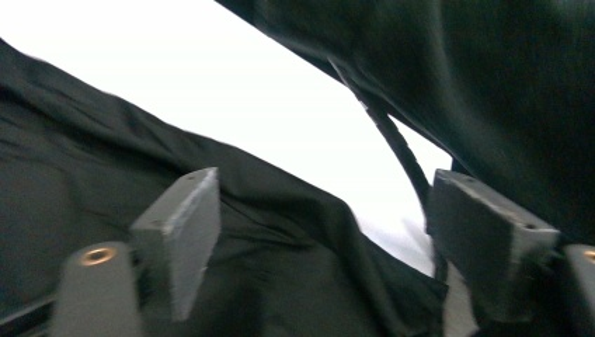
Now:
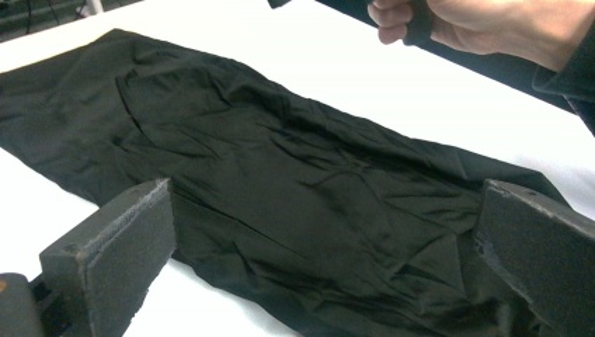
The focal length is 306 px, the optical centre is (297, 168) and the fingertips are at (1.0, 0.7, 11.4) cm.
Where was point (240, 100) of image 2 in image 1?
out of view
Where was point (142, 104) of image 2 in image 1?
out of view
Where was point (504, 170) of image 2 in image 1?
[290, 189]
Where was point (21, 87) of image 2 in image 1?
out of view
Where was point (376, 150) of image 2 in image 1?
[104, 138]
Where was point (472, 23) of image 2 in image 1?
out of view
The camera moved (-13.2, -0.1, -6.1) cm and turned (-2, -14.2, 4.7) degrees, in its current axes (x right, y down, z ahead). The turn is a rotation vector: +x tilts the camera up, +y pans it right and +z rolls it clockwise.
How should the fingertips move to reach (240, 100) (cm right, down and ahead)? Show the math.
In image 1: out of view, so can't triangulate
Depth ≈ 26.2 cm
Right of the camera = (x - centre x) × depth / focal length = (240 - 297) × 26.2 / 306 = -4.9 cm
Down from the camera = (y - centre y) × depth / focal length = (100 - 168) × 26.2 / 306 = -5.8 cm
From the fingertips = (right, down, depth) - fingertips = (-4.9, -5.8, 26.2) - (1.0, 0.7, 11.4) = (-5.9, -6.5, 14.8) cm
Between the fingers? no
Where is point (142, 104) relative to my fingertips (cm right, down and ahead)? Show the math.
In image 1: out of view, so can't triangulate
Depth ≈ 24.3 cm
Right of the camera = (x - centre x) × depth / focal length = (142 - 297) × 24.3 / 306 = -12.3 cm
Down from the camera = (y - centre y) × depth / focal length = (104 - 168) × 24.3 / 306 = -5.1 cm
From the fingertips = (right, down, depth) - fingertips = (-12.3, -5.1, 24.3) - (1.0, 0.7, 11.4) = (-13.3, -5.8, 12.9) cm
Between the fingers? no
